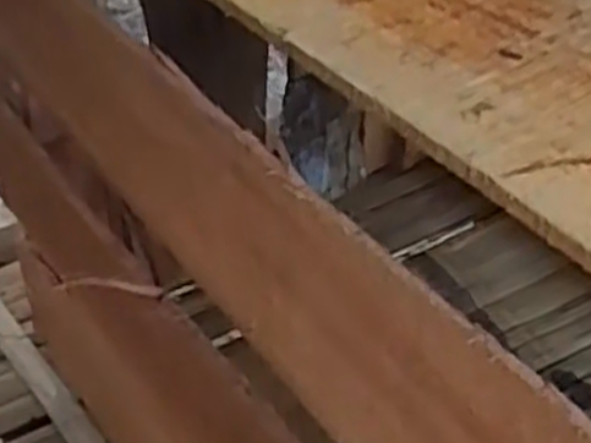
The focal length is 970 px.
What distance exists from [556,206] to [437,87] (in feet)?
0.153

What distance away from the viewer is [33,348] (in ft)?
2.086

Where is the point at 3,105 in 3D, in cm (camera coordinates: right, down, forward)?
(-14.5, -5.7, 46.5)

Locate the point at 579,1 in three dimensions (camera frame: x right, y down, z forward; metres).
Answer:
(0.078, -0.061, 0.268)

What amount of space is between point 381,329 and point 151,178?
11.6 cm

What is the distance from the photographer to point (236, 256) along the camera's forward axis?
11.64 inches

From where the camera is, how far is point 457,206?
0.728 metres

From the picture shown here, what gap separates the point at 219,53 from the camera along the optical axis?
53.0 cm

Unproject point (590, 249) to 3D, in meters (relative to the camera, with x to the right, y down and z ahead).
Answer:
(0.059, 0.005, 0.201)

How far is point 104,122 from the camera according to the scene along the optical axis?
13.51 inches

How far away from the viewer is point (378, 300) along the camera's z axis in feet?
0.786

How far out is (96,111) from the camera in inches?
13.64

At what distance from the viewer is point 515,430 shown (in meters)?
0.215

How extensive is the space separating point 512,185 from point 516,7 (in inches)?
2.93

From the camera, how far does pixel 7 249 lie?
699 millimetres
